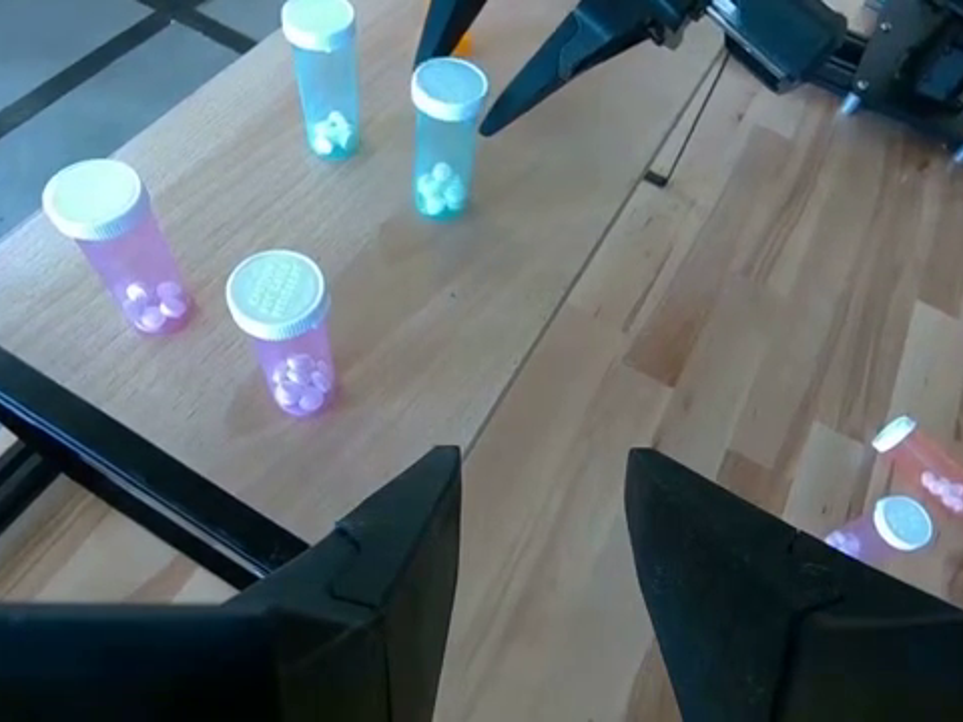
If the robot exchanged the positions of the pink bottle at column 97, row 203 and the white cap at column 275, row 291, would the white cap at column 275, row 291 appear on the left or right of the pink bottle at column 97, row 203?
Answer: left
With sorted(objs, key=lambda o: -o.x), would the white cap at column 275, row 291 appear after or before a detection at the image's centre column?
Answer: after
